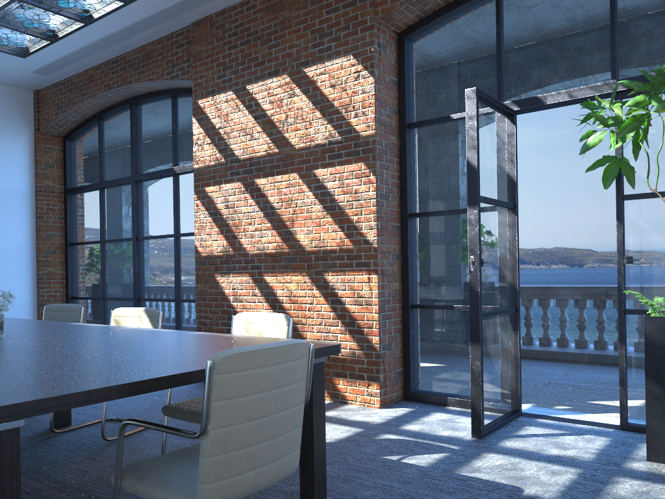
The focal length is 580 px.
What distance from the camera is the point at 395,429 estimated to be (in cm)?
430

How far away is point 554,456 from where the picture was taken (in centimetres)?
362

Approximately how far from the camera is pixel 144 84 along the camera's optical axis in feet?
23.4

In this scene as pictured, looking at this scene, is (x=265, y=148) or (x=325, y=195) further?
(x=265, y=148)

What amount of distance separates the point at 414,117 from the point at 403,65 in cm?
47

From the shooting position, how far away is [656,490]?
304 cm

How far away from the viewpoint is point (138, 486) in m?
2.19

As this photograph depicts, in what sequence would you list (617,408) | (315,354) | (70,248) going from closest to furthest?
(315,354) < (617,408) < (70,248)

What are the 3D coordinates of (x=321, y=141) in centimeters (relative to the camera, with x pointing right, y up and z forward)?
(-11, 121, 532)

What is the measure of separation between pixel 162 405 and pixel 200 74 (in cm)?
357

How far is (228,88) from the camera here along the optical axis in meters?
6.07

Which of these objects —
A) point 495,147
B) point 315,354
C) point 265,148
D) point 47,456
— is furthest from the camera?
point 265,148

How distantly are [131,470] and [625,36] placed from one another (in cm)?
431

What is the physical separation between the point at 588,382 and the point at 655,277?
2187mm

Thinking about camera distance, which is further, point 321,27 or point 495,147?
point 321,27

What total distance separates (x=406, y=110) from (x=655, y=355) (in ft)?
9.63

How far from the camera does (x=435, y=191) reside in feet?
16.9

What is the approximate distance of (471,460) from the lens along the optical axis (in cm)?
358

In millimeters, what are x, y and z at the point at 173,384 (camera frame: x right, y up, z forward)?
(-596, -422, 2159)

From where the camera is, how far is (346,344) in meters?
5.17

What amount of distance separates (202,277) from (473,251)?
337 centimetres

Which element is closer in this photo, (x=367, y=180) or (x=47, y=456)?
(x=47, y=456)

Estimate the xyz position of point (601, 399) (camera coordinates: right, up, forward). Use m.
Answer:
(2.42, -1.14, 5.18)
